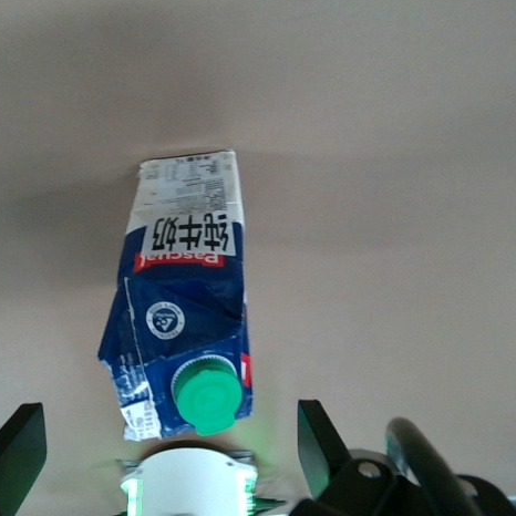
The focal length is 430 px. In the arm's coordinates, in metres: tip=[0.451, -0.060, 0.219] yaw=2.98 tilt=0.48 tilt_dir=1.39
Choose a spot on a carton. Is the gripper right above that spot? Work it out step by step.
Carton: at (182, 306)
Where the gripper would land: (174, 350)
Offset right in the picture ≈ 0.004 m
Offset up in the picture ≈ 0.008 m
Picture right, in the arm's axes = (cos(yaw), sin(yaw)) = (cos(2.98), sin(2.98)) = (-0.987, 0.161)
Picture up, in the arm's axes = (-sin(yaw), cos(yaw)) = (-0.161, -0.987)
Move = offset right × picture right + offset up × picture up = 0.004 × (-0.987, 0.161) + 0.008 × (-0.161, -0.987) = (-0.005, -0.007) m
New position = tip + move = (0.451, -0.060) + (-0.005, -0.007) = (0.446, -0.067) m
Length of the move = √((-0.005)² + (-0.007)²) = 0.009 m
Lined up (within 0.02 m)? 0.009 < 0.02, so yes
